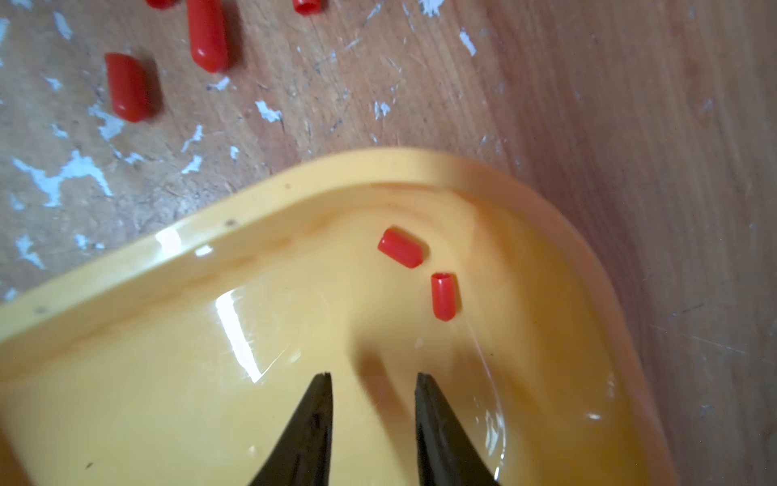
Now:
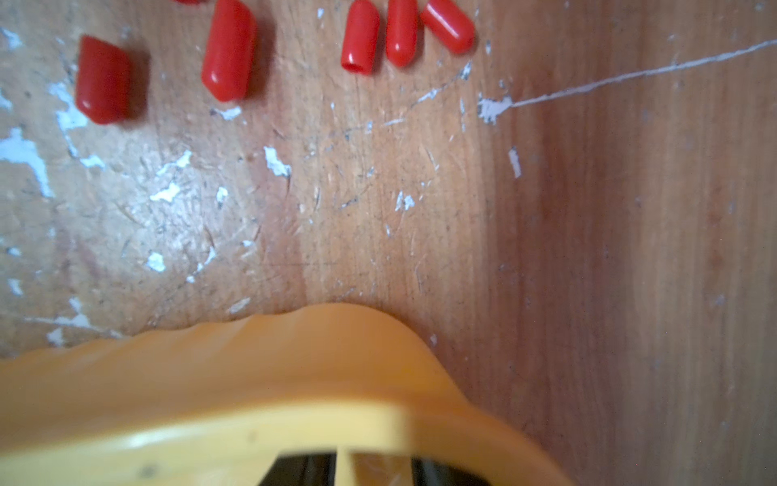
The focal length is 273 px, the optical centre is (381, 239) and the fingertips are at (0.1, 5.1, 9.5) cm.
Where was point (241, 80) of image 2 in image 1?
[222, 49]
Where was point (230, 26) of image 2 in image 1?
[201, 8]
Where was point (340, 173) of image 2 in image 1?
[321, 103]
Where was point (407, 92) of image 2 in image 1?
[356, 14]
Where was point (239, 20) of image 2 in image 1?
[207, 2]
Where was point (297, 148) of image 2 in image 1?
[281, 94]
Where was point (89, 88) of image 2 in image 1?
[117, 94]
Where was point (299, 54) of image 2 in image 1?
[260, 16]
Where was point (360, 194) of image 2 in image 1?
[342, 115]
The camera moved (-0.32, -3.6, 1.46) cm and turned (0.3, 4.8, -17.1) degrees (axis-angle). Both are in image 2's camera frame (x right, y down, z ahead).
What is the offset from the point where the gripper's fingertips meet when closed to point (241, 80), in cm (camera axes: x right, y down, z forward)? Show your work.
In image 1: (222, 49)
Lens distortion: small
Without the rotation = (222, 49) rotated by (-0.3, -4.8, 17.1) degrees = (258, -1)
Disparity in y = -1 - 80 = -81 px
Pixels from centre = -1 - 239 = -240 px
Depth = (focal length · move down - pixels from centre · move ahead) / disparity = (273 · (-3.6) - (-240) · 1.46) / (-81) = (-982.8 - (-350.4)) / (-81) = -632.4 / (-81) = 7.8 cm
Right of the camera ≈ -4.0 cm
Down from the camera ≈ -4.2 cm
From the fingertips = (right, down, depth) - fingertips = (-4.0, -4.2, 7.8) - (0.1, 5.1, 9.5) = (-4.1, -9.3, -1.7) cm
Between the fingers? no
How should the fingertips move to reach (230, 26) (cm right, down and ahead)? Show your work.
In image 1: (201, 8)
Lens distortion: small
Without the rotation = (201, 8) rotated by (-0.3, -4.8, 17.1) degrees = (249, -49)
Disparity in y = -49 - 26 = -75 px
Pixels from centre = -49 - 239 = -288 px
Depth = (focal length · move down - pixels from centre · move ahead) / disparity = (273 · (-3.6) - (-288) · 1.46) / (-75) = (-982.8 - (-420.48)) / (-75) = -562.32 / (-75) = 7.5 cm
Right of the camera ≈ -4.2 cm
Down from the camera ≈ -5.5 cm
From the fingertips = (right, down, depth) - fingertips = (-4.2, -5.5, 7.5) - (0.1, 5.1, 9.5) = (-4.3, -10.6, -2.0) cm
Between the fingers? no
